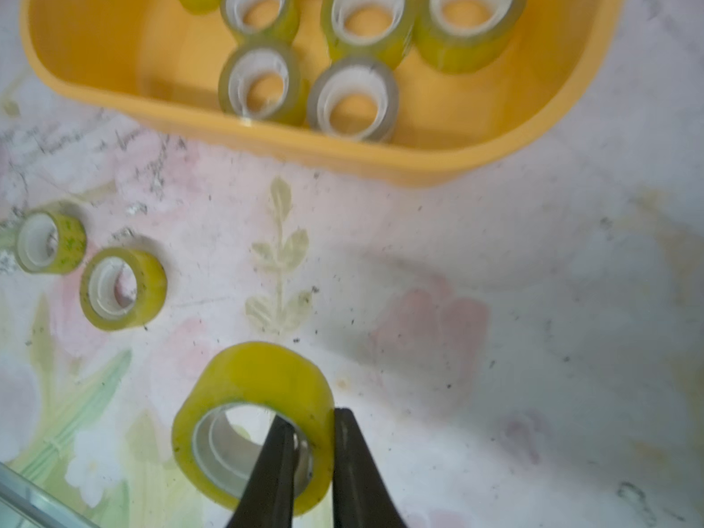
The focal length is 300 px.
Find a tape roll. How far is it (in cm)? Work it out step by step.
Position in the image: (113, 315)
Edge pixels: (80, 285), (165, 294)
Size in the image = sqrt((165 - 80)^2 + (294 - 285)^2) = 85 px
Real size ≈ 5.2 cm
Distance = focal length * real size / size in the image = 300 * 5.2 / 85 = 18.4 cm
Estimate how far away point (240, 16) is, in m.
0.18
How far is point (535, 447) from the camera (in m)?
0.14
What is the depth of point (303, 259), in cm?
17.4
